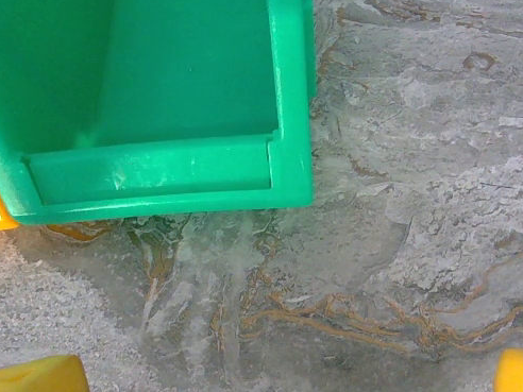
Is the gap between the fingertips and the green bin at pixel <159, 77> smaller than 10 cm? Answer yes or no.

no

